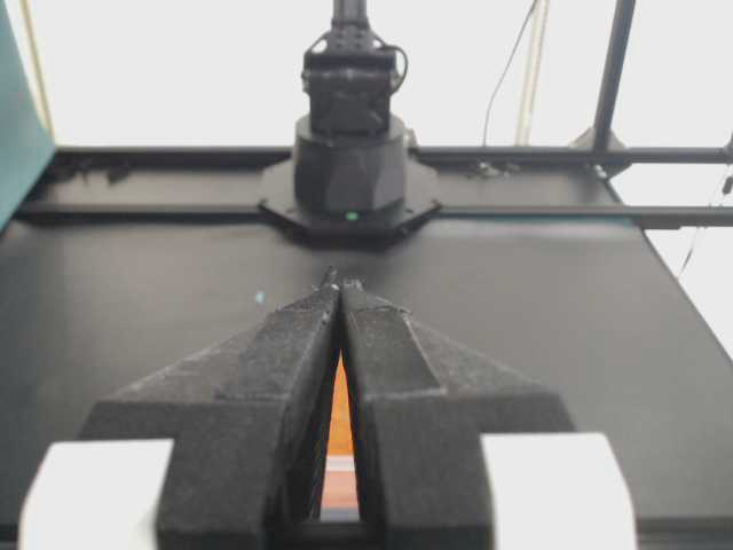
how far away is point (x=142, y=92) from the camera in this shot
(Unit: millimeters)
The depth is 1142 mm.

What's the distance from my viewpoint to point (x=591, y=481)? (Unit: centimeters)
Estimated at 9.1 cm.

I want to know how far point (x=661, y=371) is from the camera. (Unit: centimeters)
That's 60.0 cm.

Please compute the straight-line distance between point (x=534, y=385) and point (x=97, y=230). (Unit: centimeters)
I'd say 77.4 cm.

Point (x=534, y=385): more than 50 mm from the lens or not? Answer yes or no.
yes

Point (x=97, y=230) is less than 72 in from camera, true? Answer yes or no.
yes

